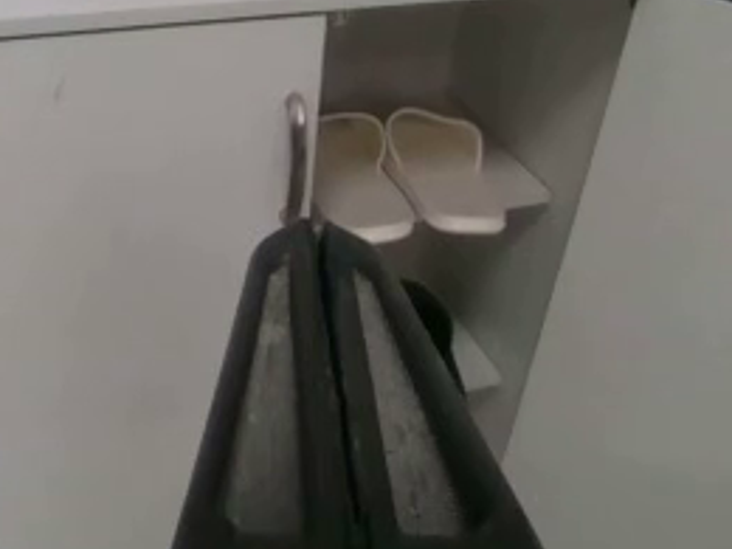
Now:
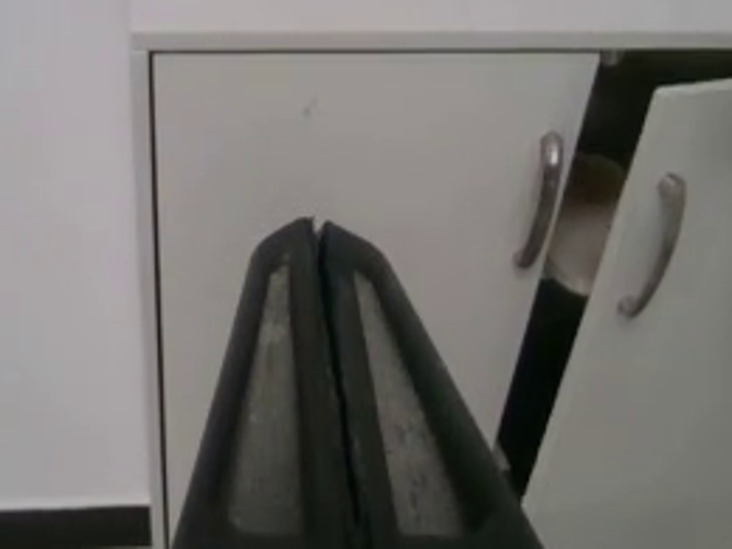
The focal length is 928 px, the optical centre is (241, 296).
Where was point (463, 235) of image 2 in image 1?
[230, 200]
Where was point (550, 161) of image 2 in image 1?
[297, 121]
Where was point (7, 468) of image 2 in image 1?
out of view
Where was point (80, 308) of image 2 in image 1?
out of view
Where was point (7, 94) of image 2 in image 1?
out of view
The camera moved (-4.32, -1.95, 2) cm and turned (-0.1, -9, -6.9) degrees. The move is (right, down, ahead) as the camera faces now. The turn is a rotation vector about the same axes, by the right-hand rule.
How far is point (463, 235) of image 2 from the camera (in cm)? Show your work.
Match in image 1: (230, 200)
Lens distortion: small
With the camera's turn undone = (230, 200) rotated by (0.1, 9, 6.9) degrees = (388, 205)
Shift in x = 388 - 463 = -75 px
Pixels from centre = 388 - 241 = 147 px
Depth = (focal length * move right - pixels from centre * move ahead) / shift = (928 * (-4.32) - 147 * 2) / (-75) = (-4008.96 - 294) / (-75) = -4302.96 / (-75) = 57.4 cm
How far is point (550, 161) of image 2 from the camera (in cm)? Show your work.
Match in image 1: (297, 121)
Lens distortion: small
With the camera's turn undone = (297, 121) rotated by (0.1, 9, 6.9) degrees = (467, 132)
Shift in x = 467 - 550 = -83 px
Pixels from centre = 467 - 241 = 226 px
Depth = (focal length * move right - pixels from centre * move ahead) / shift = (928 * (-4.32) - 226 * 2) / (-83) = (-4008.96 - 452) / (-83) = -4460.96 / (-83) = 53.7 cm
